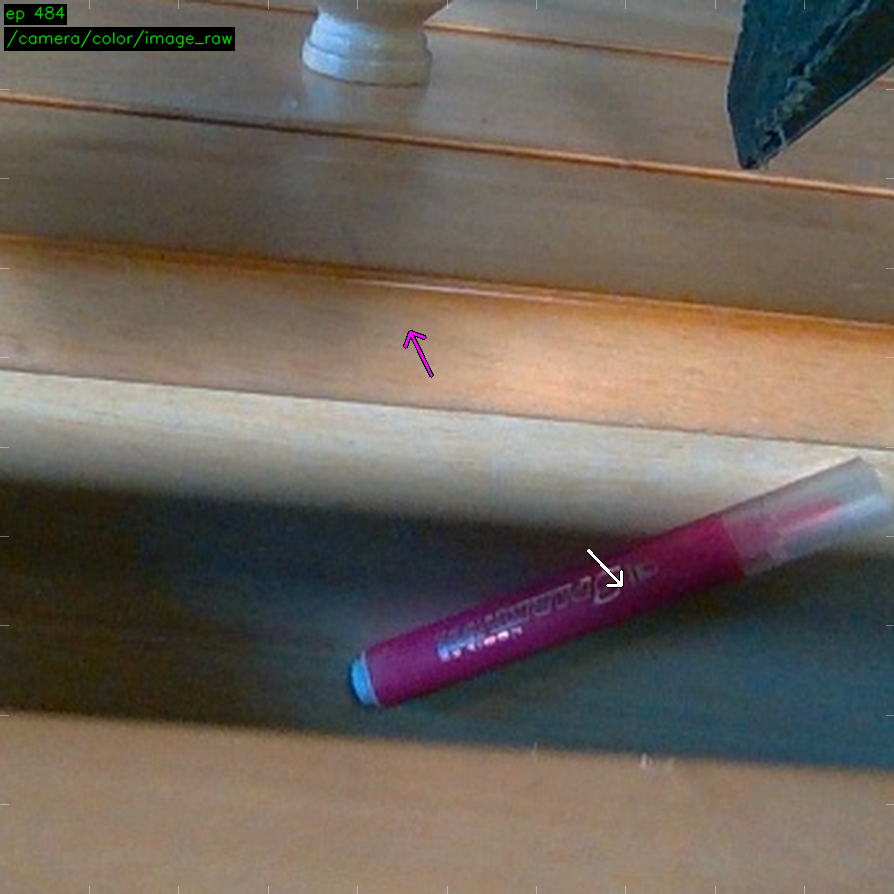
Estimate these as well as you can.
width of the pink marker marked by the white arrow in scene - 0.6 inches
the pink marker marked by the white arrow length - 5.0 inches
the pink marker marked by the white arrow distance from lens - 9.1 inches
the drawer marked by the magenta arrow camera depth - 3.5 inches
